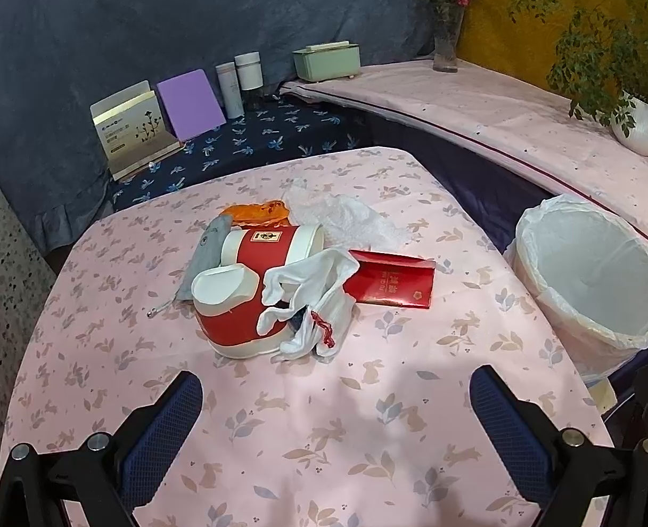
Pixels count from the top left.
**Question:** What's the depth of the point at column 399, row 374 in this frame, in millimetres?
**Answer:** 266 millimetres.

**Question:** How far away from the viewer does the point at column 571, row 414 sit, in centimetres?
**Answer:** 20.0 centimetres.

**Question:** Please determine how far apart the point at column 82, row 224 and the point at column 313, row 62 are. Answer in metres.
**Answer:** 0.876 metres.

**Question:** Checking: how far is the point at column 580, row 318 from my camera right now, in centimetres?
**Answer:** 24.7 centimetres.

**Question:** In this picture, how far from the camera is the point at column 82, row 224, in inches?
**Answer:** 32.3 inches.

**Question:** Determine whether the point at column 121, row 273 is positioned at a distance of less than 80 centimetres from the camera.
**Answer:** Yes.

